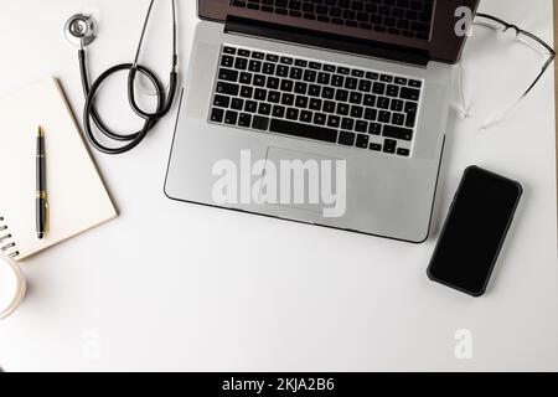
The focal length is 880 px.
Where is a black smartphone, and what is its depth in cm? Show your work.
Location: (475, 231)
Endpoints: (453, 287), (495, 174)
Size in the image = √((495 − 453)² + (287 − 174)²) = 121 px
Actual size ≈ 15.8 cm
Distance from the camera = focal length × actual size / size in the image = 880 × 15.8 / 121 = 114.9 cm
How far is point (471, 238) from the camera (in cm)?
115.7
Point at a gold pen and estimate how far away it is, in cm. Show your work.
Location: (41, 186)
Endpoints: (40, 127), (41, 238)
Size in the image = √((41 − 40)² + (238 − 127)²) = 111 px
Actual size ≈ 14.7 cm
Distance from the camera = focal length × actual size / size in the image = 880 × 14.7 / 111 = 116.5 cm
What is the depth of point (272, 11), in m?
1.136
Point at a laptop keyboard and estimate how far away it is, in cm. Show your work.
Location: (316, 101)
Endpoints: (217, 83), (416, 118)
Size in the image = √((416 − 217)² + (118 − 83)²) = 202 px
Actual size ≈ 26.4 cm
Distance from the camera = focal length × actual size / size in the image = 880 × 26.4 / 202 = 115.0 cm
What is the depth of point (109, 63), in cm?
119.6
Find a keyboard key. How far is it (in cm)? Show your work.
Location: (303, 130)
Endpoints: (269, 125), (336, 137)
Size in the image = √((336 − 269)² + (137 − 125)²) = 68 px
Actual size ≈ 8.9 cm
Distance from the camera = focal length × actual size / size in the image = 880 × 8.9 / 68 = 115.2 cm
